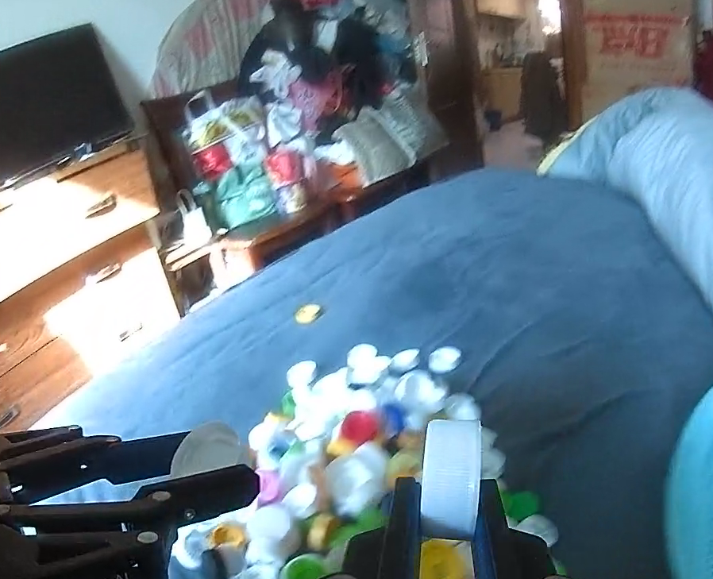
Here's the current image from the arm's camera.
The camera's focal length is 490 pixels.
Q1. Would you say the spot at column 615, row 553 or the spot at column 357, row 47 is farther from the camera?
A1. The spot at column 357, row 47.

Q2. The spot at column 98, row 306 is further than the spot at column 337, row 331 by how much?
A2. 530 millimeters.

Q3. How far does the camera sit from the spot at column 146, row 349?
A3. 716 millimeters.

Q4. I'd like the distance from the camera to the spot at column 324, row 502.
A4. 354 millimeters.

Q5. how far away is the spot at column 98, row 306 from the spot at column 357, row 47
A5. 1445 millimeters.

Q6. Compute the depth of the spot at column 131, row 333 in camera coordinates.
A6. 1280 millimeters.

